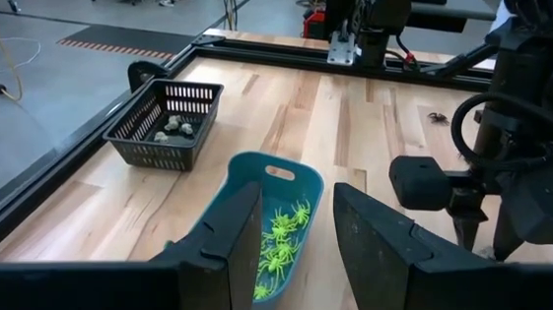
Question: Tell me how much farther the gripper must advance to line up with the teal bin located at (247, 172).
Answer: 0.224 m

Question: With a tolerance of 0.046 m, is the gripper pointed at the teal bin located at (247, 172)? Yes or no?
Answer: no

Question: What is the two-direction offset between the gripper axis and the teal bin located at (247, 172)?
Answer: left 0.035 m, down 0.099 m

